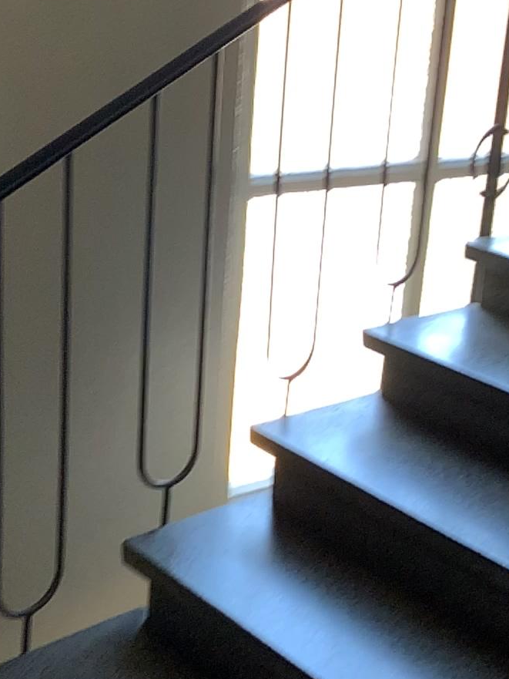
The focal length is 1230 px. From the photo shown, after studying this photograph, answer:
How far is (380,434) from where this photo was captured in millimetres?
2563

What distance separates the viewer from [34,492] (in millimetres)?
2681

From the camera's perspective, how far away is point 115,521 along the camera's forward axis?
2812mm

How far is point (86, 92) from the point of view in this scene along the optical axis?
2.43 metres

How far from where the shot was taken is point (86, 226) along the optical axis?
8.29 feet

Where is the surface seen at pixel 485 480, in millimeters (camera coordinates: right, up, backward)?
(446, -271, -2400)

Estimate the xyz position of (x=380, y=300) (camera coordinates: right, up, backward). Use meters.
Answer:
(0.34, 0.10, -3.28)

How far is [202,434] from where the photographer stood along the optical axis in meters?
2.93

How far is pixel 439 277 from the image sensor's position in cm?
334

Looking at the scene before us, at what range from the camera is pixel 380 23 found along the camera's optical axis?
2869mm

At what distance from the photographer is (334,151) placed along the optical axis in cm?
305
